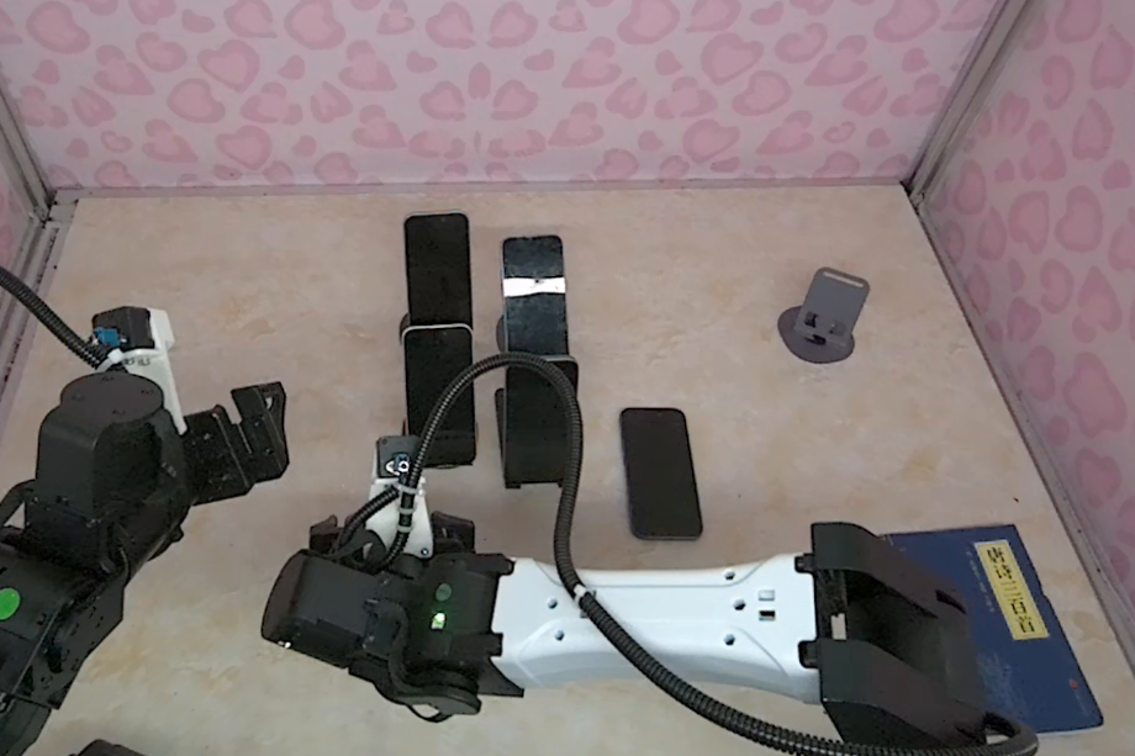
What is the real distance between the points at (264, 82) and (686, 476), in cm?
66.8
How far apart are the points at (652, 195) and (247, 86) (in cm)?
54.5
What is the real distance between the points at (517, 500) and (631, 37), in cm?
55.3
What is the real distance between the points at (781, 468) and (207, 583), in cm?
60.2
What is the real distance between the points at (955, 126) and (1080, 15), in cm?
21.8
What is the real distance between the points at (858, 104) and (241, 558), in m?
0.922
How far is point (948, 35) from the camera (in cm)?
109.0
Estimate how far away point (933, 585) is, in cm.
49.0
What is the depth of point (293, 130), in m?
1.189
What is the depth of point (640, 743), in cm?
81.0
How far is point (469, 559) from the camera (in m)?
0.572
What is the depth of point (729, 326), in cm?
109.2
